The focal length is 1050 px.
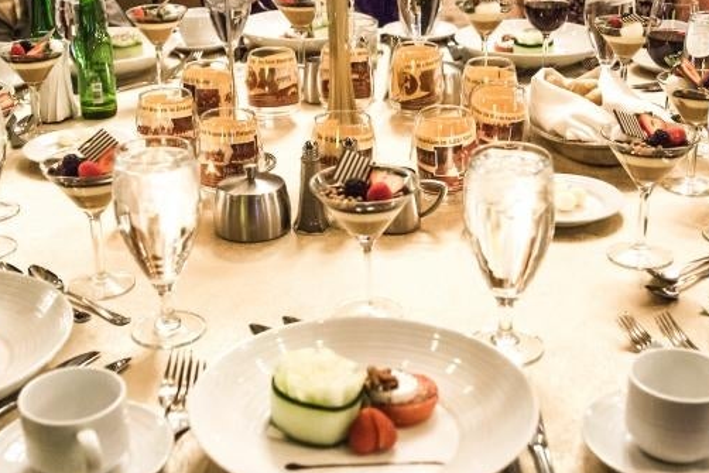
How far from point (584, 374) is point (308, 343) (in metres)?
0.30

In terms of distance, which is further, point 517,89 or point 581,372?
point 517,89

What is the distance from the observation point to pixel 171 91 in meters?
1.73

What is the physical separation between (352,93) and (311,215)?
8.1 inches

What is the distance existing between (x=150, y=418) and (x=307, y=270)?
41 centimetres

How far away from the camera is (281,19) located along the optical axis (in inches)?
101

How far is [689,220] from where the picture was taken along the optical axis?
154 cm

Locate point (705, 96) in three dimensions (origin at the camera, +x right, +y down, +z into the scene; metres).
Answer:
(0.54, -0.21, 1.59)

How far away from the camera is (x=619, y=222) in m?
1.52

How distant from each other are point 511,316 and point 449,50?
45.1 inches

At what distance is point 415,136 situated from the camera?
153 cm

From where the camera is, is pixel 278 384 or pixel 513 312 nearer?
pixel 278 384

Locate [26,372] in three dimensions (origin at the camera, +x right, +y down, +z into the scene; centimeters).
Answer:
(-34, 14, 111)

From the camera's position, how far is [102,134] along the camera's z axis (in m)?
1.53

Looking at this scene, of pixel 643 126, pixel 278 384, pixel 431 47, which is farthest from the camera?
pixel 431 47

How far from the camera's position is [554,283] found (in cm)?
135

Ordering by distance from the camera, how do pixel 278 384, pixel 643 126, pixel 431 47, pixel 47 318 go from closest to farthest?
pixel 278 384
pixel 47 318
pixel 643 126
pixel 431 47

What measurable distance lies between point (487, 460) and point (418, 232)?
0.61 m

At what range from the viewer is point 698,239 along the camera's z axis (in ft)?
4.84

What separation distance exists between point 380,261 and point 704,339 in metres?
0.43

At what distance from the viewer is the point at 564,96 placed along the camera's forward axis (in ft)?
5.78

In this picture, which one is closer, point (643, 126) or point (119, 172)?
point (119, 172)

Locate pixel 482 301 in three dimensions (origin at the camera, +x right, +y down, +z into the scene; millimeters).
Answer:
(160, 81, 1308)
